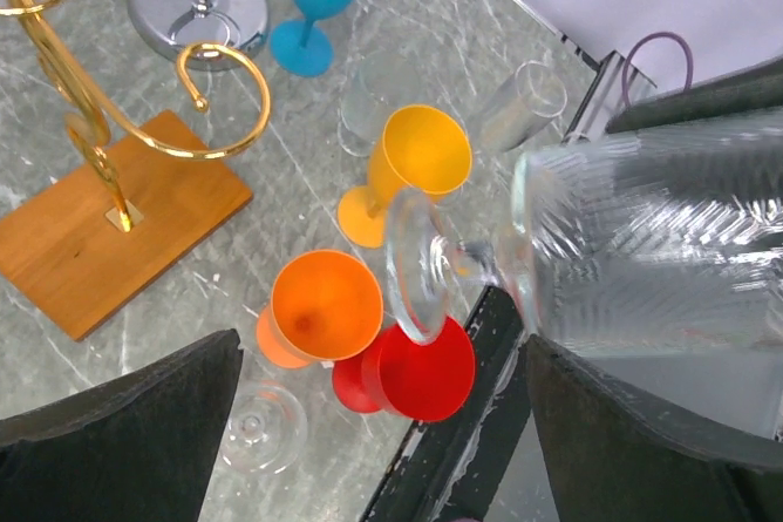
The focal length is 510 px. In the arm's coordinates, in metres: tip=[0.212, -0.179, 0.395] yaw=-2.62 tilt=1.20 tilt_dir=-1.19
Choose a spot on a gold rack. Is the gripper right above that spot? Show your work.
Gold rack: at (82, 255)
Spot straight below the gripper: (259, 404)
Offset right in the image ≈ -0.169 m
Offset up in the image ≈ 0.124 m
Image right, in the arm's axes = (cos(yaw), sin(yaw)) = (cos(-2.62), sin(-2.62)) = (-0.867, -0.498)
Image up, in the arm's axes = (-sin(yaw), cos(yaw)) = (0.498, -0.867)
Move = offset right × image right + offset up × image up = -0.169 × (-0.867, -0.498) + 0.124 × (0.498, -0.867) = (0.208, -0.023) m
Goal = tip + move = (0.212, -0.179) + (0.208, -0.023) = (0.420, -0.202) m
Length of the move = √(0.208² + (-0.023)²) = 0.209 m
Lined up (within 0.02 m)? 0.209 ≥ 0.02, so no
